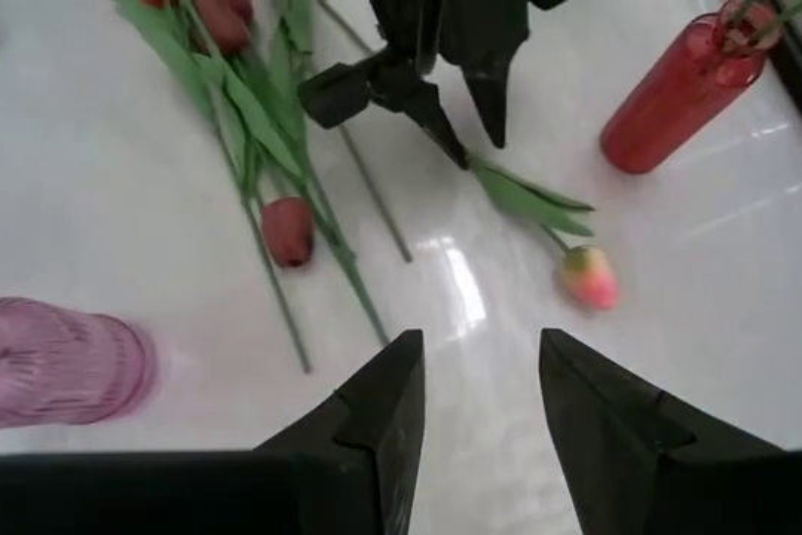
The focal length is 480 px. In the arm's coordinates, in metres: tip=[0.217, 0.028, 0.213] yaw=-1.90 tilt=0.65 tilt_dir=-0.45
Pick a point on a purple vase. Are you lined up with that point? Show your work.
Purple vase: pixel (45, 361)
Where the gripper would land, going straight down: (424, 391)
Gap right in the picture ≈ -0.177 m
Gap up in the picture ≈ 0.007 m
Picture right, in the arm's axes = (cos(yaw), sin(yaw)) = (cos(-1.90), sin(-1.90)) = (-0.323, -0.946)
Picture up, in the arm's axes = (-sin(yaw), cos(yaw)) = (0.946, -0.323)
Move = gap right * picture right + gap up * picture up = -0.177 * (-0.323, -0.946) + 0.007 * (0.946, -0.323) = (0.064, 0.165) m
Target = tip + move = (0.217, 0.028) + (0.064, 0.165) = (0.281, 0.193) m
Distance to move = sqrt(0.064^2 + 0.165^2) = 0.177 m
Lined up (within 0.02 m)? 0.177 >= 0.02, so no
